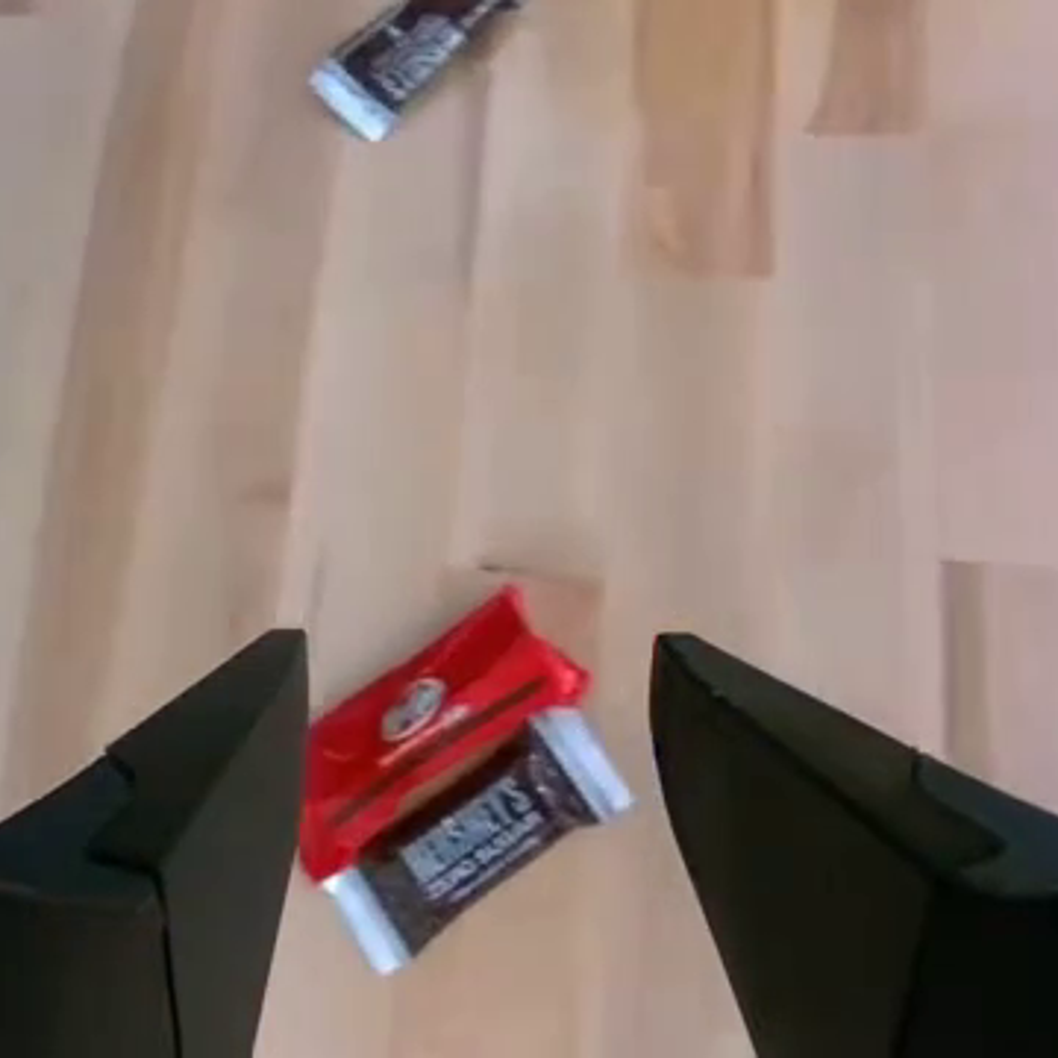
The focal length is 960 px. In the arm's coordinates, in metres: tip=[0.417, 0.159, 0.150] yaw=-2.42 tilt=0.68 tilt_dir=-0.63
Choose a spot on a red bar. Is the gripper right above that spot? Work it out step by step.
Red bar: at (424, 715)
Where the gripper would land: (548, 760)
Error right in the picture ~ -0.030 m
Error up in the picture ~ 0.011 m
Picture right, in the arm's axes = (cos(yaw), sin(yaw)) = (cos(-2.42), sin(-2.42)) = (-0.751, -0.661)
Picture up, in the arm's axes = (-sin(yaw), cos(yaw)) = (0.661, -0.751)
Move = error right * picture right + error up * picture up = -0.030 * (-0.751, -0.661) + 0.011 * (0.661, -0.751) = (0.030, 0.012) m
Goal = tip + move = (0.417, 0.159) + (0.030, 0.012) = (0.447, 0.171) m
Distance to move = sqrt(0.030**2 + 0.012**2) = 0.032 m
Lined up (within 0.02 m)? 0.032 >= 0.02, so no
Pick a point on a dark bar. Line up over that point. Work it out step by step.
Dark bar: at (474, 841)
Where the gripper would land: (548, 760)
Error right in the picture ~ -0.019 m
Error up in the picture ~ -0.019 m
Picture right, in the arm's axes = (cos(yaw), sin(yaw)) = (cos(-2.42), sin(-2.42)) = (-0.751, -0.661)
Picture up, in the arm's axes = (-sin(yaw), cos(yaw)) = (0.661, -0.751)
Move = error right * picture right + error up * picture up = -0.019 * (-0.751, -0.661) + (-0.019) * (0.661, -0.751) = (0.002, 0.027) m
Goal = tip + move = (0.417, 0.159) + (0.002, 0.027) = (0.419, 0.186) m
Distance to move = sqrt(0.002**2 + 0.027**2) = 0.027 m
Lined up already (within 0.02 m)? 0.027 >= 0.02, so no
